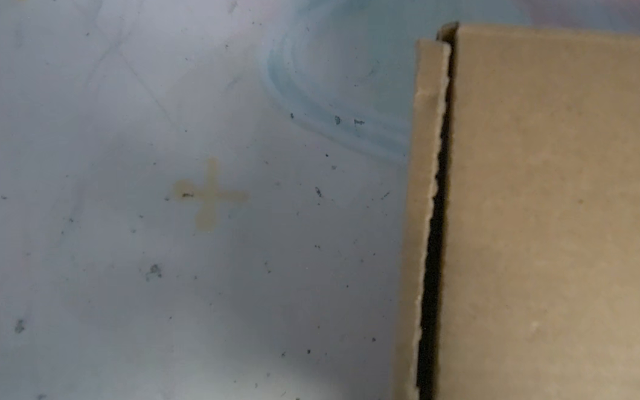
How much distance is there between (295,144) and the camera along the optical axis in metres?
0.166

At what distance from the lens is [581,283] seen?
0.088 metres

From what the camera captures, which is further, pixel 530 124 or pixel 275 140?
pixel 275 140

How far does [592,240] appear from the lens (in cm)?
8.8

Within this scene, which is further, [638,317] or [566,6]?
[566,6]

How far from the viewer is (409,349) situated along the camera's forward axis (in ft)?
0.299

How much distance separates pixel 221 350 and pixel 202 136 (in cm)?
7.2

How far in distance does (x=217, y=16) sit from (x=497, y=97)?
0.118 metres

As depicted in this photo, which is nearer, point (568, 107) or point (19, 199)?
point (568, 107)

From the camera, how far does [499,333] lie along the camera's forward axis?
0.297 ft

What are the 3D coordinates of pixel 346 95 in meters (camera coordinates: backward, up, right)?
(-0.174, 0.041, 0.013)

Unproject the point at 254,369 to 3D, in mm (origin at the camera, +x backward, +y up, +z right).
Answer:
(-149, -57, -22)

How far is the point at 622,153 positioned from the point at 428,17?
12.3cm

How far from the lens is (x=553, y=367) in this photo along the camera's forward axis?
0.088 meters

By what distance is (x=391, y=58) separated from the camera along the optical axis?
0.595 ft

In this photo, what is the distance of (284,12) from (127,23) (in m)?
0.056

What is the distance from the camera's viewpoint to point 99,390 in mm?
141

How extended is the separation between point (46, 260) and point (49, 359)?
2.9cm

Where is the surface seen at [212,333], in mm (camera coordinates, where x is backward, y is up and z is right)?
(-149, -44, -36)

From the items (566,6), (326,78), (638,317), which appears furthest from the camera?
(566,6)

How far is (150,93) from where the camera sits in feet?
0.522

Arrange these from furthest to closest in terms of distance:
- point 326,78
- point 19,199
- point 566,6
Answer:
1. point 566,6
2. point 326,78
3. point 19,199
